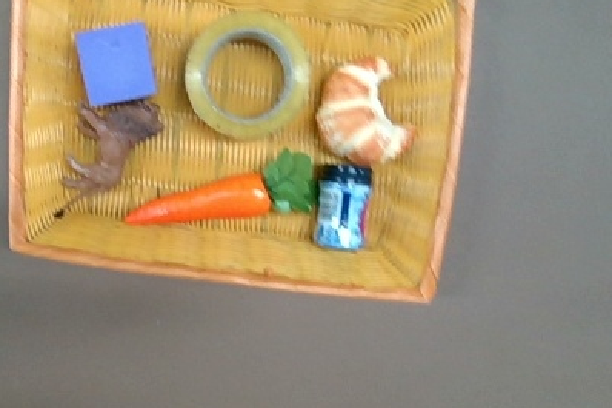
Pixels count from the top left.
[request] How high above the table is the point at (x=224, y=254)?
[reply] Roughly 0.031 m.
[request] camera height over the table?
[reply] Roughly 0.584 m.
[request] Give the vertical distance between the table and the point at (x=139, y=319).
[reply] Roughly 0.000 m.
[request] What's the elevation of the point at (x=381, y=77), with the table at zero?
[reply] Roughly 0.027 m.
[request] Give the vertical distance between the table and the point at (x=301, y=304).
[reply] Roughly 0.000 m.
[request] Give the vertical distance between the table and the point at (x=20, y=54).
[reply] Roughly 0.061 m.
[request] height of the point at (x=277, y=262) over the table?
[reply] Roughly 0.032 m.
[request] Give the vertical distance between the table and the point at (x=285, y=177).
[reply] Roughly 0.032 m.
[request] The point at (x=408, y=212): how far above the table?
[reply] Roughly 0.019 m.
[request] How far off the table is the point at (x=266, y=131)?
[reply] Roughly 0.019 m.
